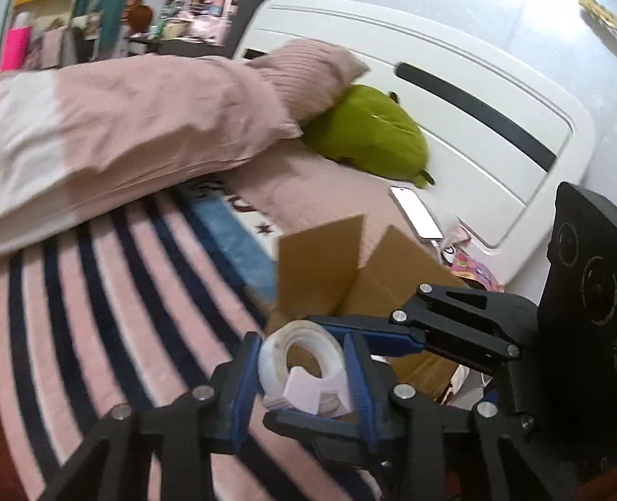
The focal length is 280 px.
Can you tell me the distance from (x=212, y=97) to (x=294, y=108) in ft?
0.58

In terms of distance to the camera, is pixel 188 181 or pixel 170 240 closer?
pixel 170 240

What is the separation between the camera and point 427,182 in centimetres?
65.6

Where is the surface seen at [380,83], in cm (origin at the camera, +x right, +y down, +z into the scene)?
(22.1, -51.8, 74.4)

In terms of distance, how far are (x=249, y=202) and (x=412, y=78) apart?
602 mm

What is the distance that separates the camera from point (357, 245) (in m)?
0.33

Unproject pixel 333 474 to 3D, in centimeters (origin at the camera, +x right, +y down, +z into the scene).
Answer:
(2.8, 24.0, 23.3)

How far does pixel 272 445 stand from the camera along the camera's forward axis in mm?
242

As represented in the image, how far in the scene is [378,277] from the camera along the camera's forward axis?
33.3 cm

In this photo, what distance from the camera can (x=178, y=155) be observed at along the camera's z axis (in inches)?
16.78

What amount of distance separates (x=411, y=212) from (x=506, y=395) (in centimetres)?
47.8

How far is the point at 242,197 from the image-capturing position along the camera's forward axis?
0.56 meters

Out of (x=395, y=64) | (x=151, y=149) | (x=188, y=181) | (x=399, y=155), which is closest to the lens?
(x=151, y=149)

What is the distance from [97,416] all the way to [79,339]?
0.10 meters

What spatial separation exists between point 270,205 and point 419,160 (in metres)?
0.38

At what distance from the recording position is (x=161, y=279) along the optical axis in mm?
359

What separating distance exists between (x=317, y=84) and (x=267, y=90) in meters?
0.12

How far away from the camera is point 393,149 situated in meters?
0.61

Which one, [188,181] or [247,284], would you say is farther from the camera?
[188,181]

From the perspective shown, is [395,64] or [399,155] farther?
[395,64]

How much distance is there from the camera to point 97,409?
0.639ft

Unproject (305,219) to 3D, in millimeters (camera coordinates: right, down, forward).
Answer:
(-4, -55, 504)

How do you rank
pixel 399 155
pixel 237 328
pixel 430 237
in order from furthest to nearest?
pixel 399 155, pixel 430 237, pixel 237 328
